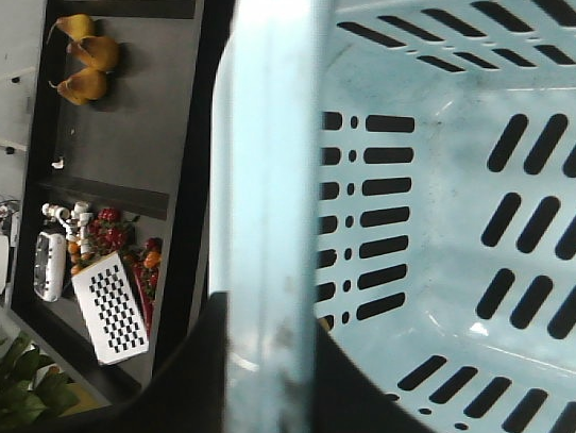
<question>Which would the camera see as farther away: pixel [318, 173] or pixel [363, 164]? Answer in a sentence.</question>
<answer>Between pixel [318, 173] and pixel [363, 164], the object deeper in the scene is pixel [363, 164].</answer>
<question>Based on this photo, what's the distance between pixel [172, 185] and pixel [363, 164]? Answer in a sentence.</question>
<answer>The real-world distance between pixel [172, 185] and pixel [363, 164] is approximately 26.3 inches.</answer>
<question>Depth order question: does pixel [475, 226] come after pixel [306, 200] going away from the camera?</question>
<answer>yes</answer>
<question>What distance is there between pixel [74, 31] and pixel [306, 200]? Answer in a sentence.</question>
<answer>The 3D distance between pixel [74, 31] and pixel [306, 200] comes to 51.4 inches.</answer>
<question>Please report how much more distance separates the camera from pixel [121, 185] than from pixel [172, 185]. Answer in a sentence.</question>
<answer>Along the optical axis, pixel [121, 185] is offset behind pixel [172, 185] by 9.6 inches.</answer>
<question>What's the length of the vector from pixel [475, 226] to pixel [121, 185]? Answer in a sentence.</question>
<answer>Between pixel [475, 226] and pixel [121, 185], the distance is 38.1 inches.</answer>
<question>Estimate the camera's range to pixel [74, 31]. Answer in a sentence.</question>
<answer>Measured from the camera, pixel [74, 31] is 47.5 inches away.</answer>
